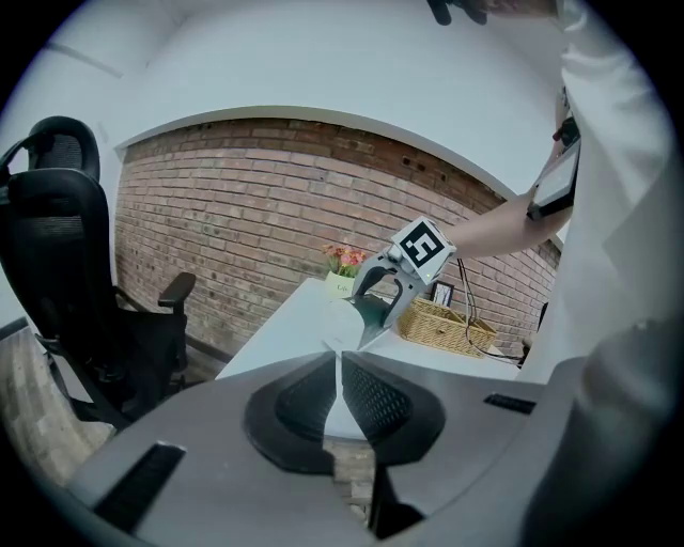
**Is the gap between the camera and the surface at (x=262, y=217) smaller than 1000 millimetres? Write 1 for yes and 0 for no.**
1

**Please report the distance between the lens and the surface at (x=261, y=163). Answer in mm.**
620 millimetres

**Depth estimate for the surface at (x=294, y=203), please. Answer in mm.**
663 millimetres

